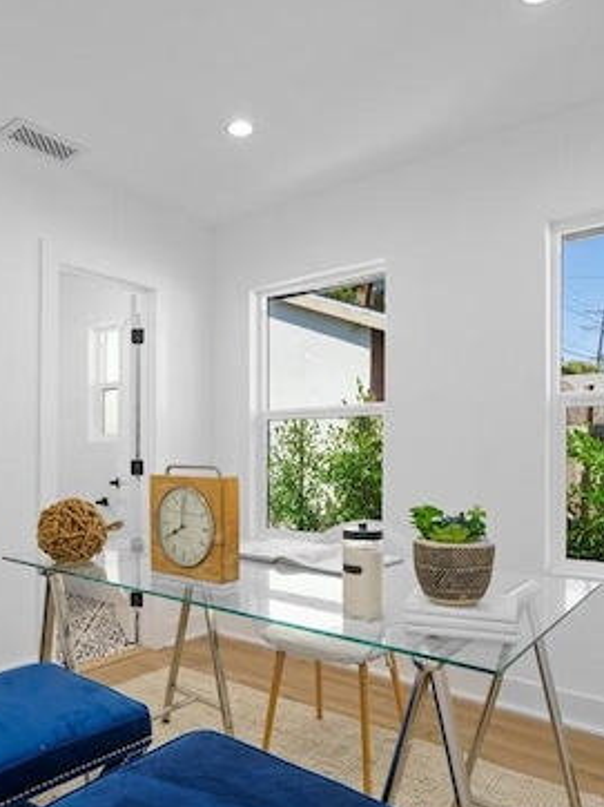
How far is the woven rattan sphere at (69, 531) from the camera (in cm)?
178.4
